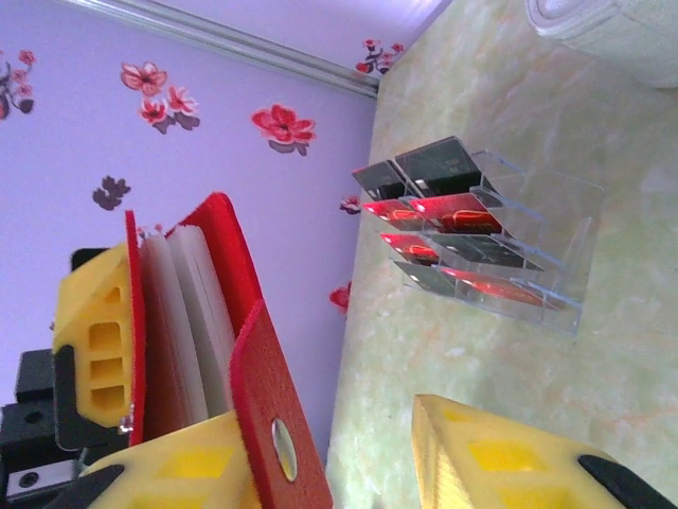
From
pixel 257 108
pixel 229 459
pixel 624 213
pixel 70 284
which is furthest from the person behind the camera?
pixel 257 108

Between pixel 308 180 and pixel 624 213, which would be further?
pixel 308 180

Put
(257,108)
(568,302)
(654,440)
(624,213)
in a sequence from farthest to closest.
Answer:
(257,108) → (568,302) → (624,213) → (654,440)

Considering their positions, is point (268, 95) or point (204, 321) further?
point (268, 95)

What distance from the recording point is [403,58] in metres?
0.651

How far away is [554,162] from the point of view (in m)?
0.320

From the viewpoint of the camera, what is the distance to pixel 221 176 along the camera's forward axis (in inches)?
28.22

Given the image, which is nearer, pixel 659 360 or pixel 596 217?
pixel 659 360

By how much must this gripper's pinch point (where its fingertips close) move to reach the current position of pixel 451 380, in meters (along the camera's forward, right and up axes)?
(0.299, 0.103, -0.082)

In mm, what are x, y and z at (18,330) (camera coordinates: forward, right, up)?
(604, -479, -111)

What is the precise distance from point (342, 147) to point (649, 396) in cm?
65.4

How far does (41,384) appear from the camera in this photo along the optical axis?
0.172m

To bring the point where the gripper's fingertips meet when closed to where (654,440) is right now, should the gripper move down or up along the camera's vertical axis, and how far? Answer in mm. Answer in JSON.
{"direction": "down", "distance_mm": 63}

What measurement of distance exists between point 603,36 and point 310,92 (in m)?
0.630

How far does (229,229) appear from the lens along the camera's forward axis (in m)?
0.104

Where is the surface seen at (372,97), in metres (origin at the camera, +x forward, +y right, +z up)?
(0.806, 0.059, 0.309)

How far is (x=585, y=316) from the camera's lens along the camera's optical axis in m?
0.272

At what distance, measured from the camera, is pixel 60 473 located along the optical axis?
0.156m

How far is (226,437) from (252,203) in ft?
2.245

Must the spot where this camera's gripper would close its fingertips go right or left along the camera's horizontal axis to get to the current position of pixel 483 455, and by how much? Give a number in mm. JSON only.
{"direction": "right", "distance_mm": 23}

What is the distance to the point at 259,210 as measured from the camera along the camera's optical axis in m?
0.734

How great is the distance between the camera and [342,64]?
0.759m

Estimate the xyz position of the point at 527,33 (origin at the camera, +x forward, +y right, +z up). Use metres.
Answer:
(0.377, 0.171, 0.205)

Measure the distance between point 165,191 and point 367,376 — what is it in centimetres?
44.3

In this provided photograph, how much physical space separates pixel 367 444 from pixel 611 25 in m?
0.496

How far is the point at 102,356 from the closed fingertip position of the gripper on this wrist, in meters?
0.094

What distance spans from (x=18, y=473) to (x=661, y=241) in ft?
1.077
